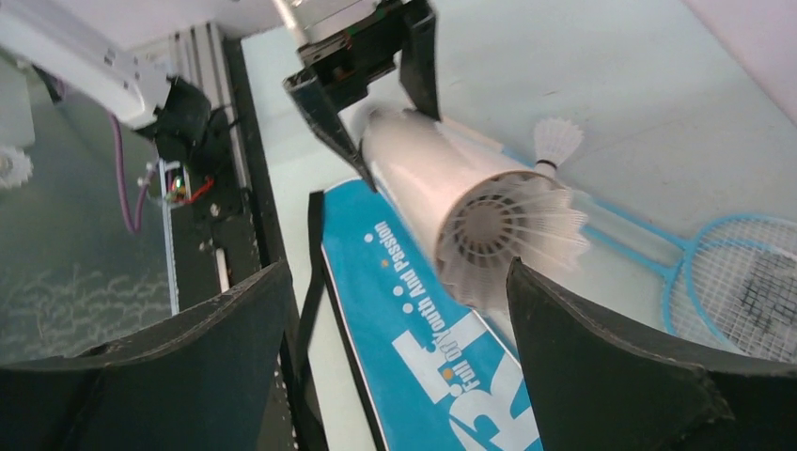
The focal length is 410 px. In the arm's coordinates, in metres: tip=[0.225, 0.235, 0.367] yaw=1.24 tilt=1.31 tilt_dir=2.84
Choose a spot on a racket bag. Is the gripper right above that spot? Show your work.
Racket bag: pixel (435, 368)
Going straight down, the gripper lands at: (429, 363)
Gap right in the picture ≈ 0.006 m
Gap up in the picture ≈ -0.006 m
Picture right, in the arm's axes = (cos(yaw), sin(yaw)) = (cos(1.24), sin(1.24)) = (0.325, 0.946)
Picture up, in the arm's axes = (-sin(yaw), cos(yaw)) = (-0.946, 0.325)
Move = gap right * picture right + gap up * picture up = 0.006 * (0.325, 0.946) + (-0.006) * (-0.946, 0.325) = (0.008, 0.004) m
Target = tip + move = (0.225, 0.235) + (0.008, 0.004) = (0.233, 0.239) m
Length of the move = sqrt(0.008^2 + 0.004^2) = 0.009 m
Lined up (within 0.02 m)? 0.009 < 0.02, so yes
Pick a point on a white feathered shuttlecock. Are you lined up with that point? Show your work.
White feathered shuttlecock: pixel (513, 220)
Going straight down, the gripper lands at: (429, 363)
Gap right in the picture ≈ 0.052 m
Gap up in the picture ≈ 0.035 m
Picture right, in the arm's axes = (cos(yaw), sin(yaw)) = (cos(1.24), sin(1.24)) = (0.325, 0.946)
Picture up, in the arm's axes = (-sin(yaw), cos(yaw)) = (-0.946, 0.325)
Move = gap right * picture right + gap up * picture up = 0.052 * (0.325, 0.946) + 0.035 * (-0.946, 0.325) = (-0.016, 0.061) m
Target = tip + move = (0.225, 0.235) + (-0.016, 0.061) = (0.209, 0.296) m
Length of the move = sqrt((-0.016)^2 + 0.061^2) = 0.063 m
Lined up (within 0.02 m)? 0.063 >= 0.02, so no
